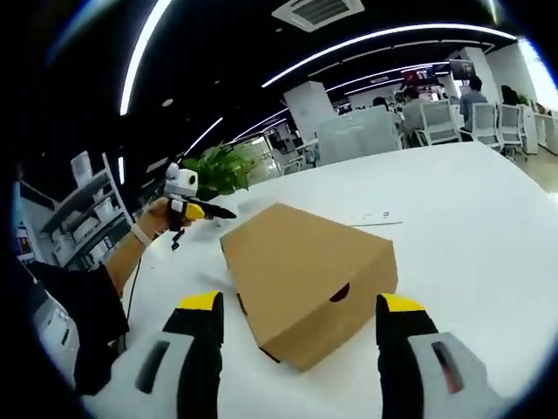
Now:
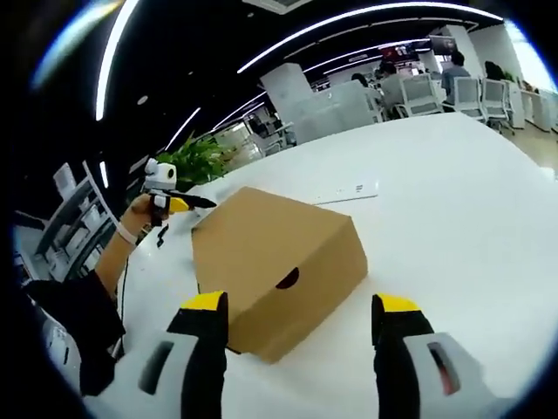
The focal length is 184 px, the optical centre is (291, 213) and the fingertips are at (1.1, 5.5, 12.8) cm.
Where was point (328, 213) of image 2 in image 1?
[369, 236]
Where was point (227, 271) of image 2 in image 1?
[271, 284]
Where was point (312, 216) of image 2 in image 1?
[353, 238]
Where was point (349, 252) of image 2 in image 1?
[386, 274]
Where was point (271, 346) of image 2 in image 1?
[307, 356]
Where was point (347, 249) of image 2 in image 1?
[385, 271]
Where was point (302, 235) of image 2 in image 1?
[348, 255]
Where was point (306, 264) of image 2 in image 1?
[353, 281]
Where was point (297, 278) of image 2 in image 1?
[346, 294]
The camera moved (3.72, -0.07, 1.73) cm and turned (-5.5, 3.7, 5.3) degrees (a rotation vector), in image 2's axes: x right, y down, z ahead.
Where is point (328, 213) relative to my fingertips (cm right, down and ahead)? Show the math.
In image 1: (369, 236)
Lens distortion: too large to triangulate
Depth ≈ 16.8 cm
Right of the camera = (x − centre x) × depth / focal length = (328 − 291) × 16.8 / 184 = 3.4 cm
Down from the camera = (y − centre y) × depth / focal length = (213 − 213) × 16.8 / 184 = 0.0 cm
From the fingertips = (right, down, depth) − fingertips = (3.4, 0.0, 16.8) − (1.1, 5.5, 12.8) = (2.3, -5.5, 4.0) cm
Would the fingertips close on that exact spot? no
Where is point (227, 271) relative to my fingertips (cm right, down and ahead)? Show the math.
In image 1: (271, 284)
Lens distortion: too large to triangulate
Depth ≈ 16.9 cm
Right of the camera ≈ -6.4 cm
Down from the camera ≈ 5.8 cm
From the fingertips = (right, down, depth) − fingertips = (-6.4, 5.8, 16.9) − (1.1, 5.5, 12.8) = (-7.5, 0.3, 4.1) cm
Would the fingertips close on that exact spot? no
